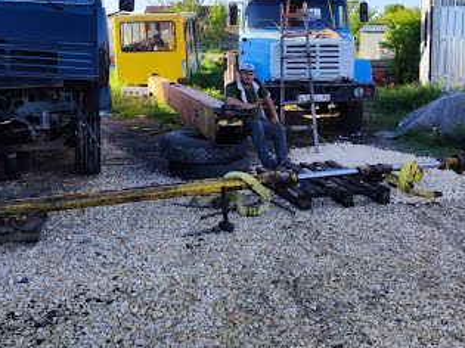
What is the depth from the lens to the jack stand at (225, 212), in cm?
452.1
